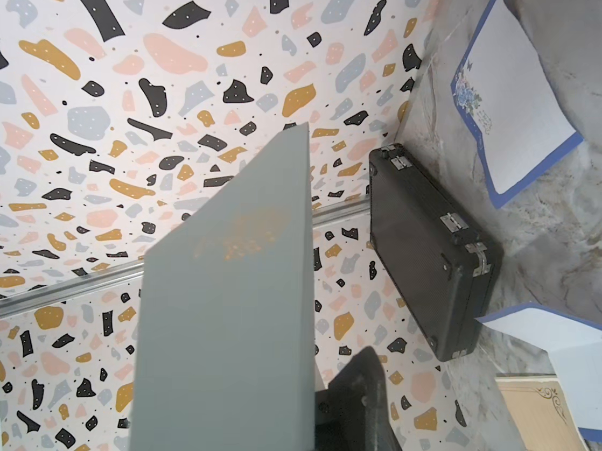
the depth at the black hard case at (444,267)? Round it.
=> around 0.46 m
